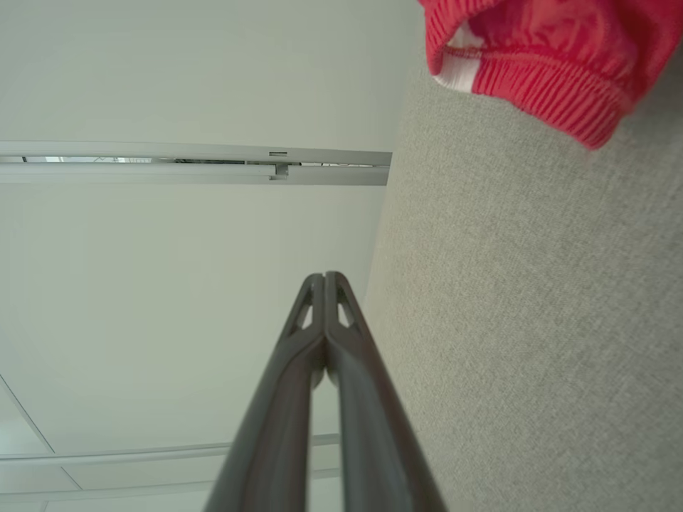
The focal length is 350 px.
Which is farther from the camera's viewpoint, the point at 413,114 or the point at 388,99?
the point at 388,99

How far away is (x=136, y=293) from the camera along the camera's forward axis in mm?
806

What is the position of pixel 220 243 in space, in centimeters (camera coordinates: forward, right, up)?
(76.7, -27.1, 2.8)

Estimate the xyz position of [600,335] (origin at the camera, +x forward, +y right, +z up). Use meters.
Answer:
(0.153, 0.107, -0.033)

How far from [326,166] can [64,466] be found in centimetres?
133.3

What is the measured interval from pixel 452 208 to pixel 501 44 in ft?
0.44

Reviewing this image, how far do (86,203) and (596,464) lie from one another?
837 mm

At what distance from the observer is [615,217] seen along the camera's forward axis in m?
0.15

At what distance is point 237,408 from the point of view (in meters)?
1.09

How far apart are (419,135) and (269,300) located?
64.5cm

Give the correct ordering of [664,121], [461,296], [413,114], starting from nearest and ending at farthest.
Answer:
1. [664,121]
2. [461,296]
3. [413,114]

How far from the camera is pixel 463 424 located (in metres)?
0.25

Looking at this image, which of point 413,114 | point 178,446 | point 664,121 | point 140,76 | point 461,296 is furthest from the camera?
point 178,446

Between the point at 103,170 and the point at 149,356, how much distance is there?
529 mm

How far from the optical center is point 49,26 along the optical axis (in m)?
0.51

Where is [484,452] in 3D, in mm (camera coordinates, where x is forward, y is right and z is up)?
(224, 88, -123)

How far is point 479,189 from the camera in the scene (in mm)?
229

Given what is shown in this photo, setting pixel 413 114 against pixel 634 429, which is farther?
pixel 413 114

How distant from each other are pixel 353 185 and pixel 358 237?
0.13 meters

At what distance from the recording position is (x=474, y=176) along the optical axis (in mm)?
236

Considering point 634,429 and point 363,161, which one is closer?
point 634,429

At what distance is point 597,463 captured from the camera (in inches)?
6.03

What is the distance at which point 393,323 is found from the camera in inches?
14.59
